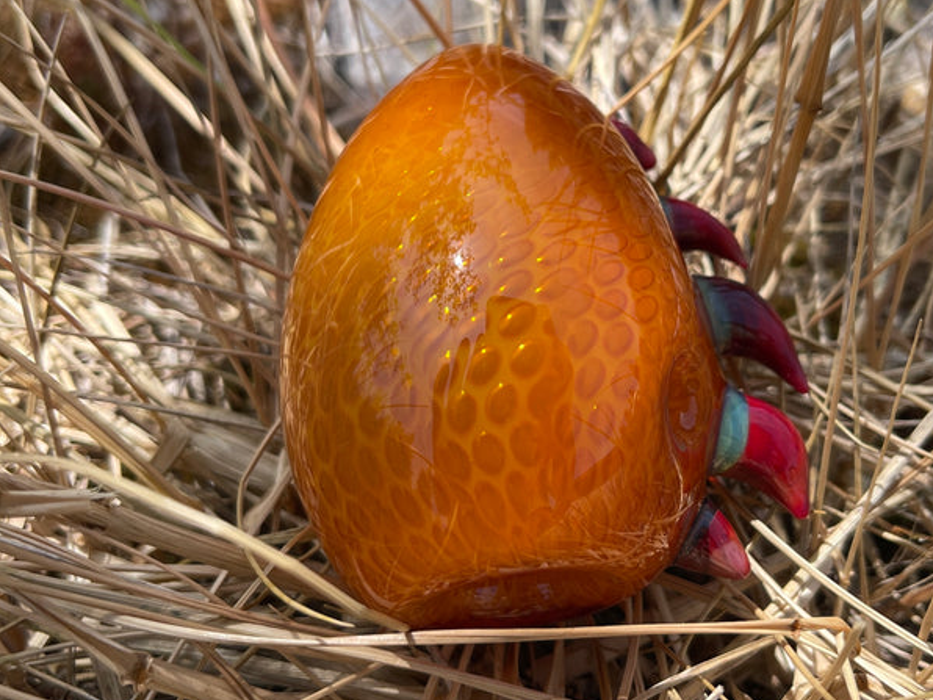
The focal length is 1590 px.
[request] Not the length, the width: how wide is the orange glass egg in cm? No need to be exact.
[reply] Maybe 8 cm.
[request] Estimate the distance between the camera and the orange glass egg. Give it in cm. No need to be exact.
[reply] Roughly 27 cm.
